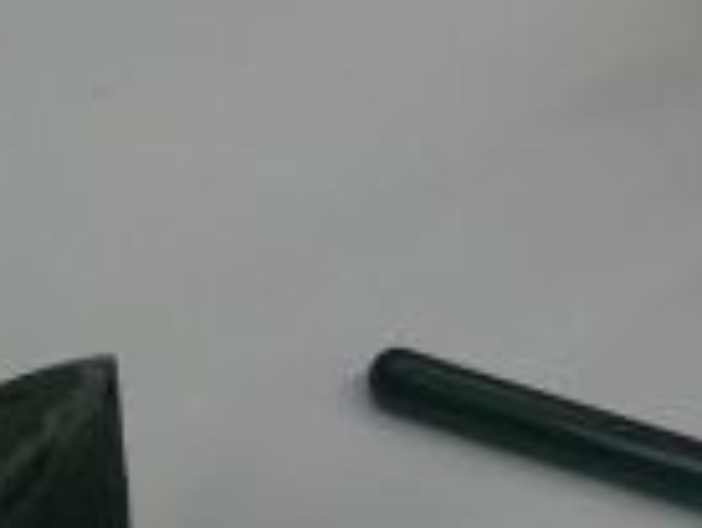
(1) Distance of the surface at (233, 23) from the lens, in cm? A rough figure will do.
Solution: 31
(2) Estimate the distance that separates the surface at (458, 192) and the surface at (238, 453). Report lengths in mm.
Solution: 91
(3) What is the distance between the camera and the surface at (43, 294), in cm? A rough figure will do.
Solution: 23
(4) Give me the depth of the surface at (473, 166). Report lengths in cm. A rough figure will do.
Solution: 27
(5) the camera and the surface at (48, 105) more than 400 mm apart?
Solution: no
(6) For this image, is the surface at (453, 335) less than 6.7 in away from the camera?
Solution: no
